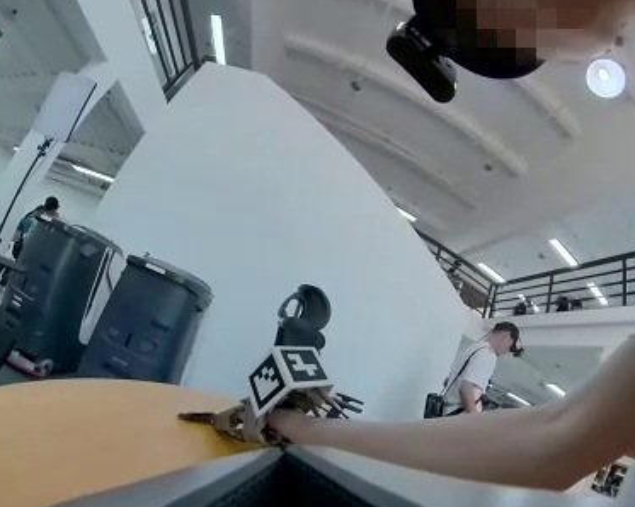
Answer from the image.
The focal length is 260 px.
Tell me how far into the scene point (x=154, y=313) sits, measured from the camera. Roughly 1321 mm.
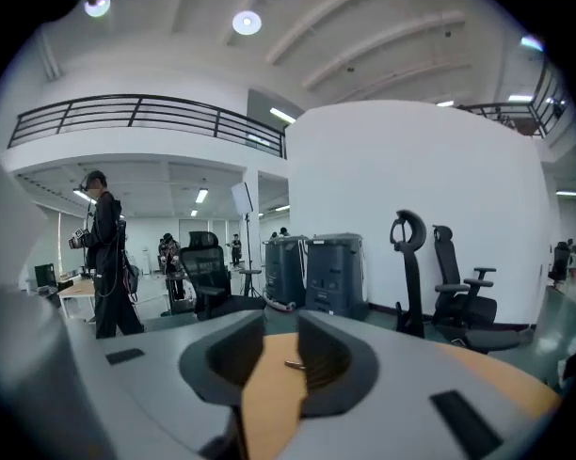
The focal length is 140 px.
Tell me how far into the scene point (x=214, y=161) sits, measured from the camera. Roughly 2132 mm.
